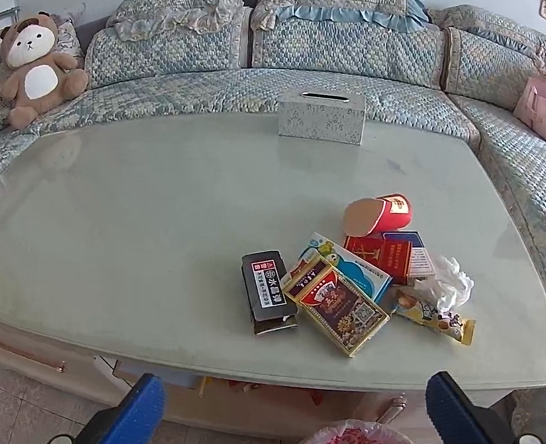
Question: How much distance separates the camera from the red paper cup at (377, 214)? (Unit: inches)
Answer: around 16.1 inches

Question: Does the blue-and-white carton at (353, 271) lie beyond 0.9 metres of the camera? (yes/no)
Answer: no

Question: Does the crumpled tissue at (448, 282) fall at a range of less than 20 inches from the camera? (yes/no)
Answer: yes

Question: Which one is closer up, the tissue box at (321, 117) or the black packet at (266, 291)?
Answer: the black packet

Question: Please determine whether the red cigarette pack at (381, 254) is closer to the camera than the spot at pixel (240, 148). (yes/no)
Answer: yes

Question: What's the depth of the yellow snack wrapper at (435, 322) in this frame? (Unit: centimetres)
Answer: around 33.2 centimetres

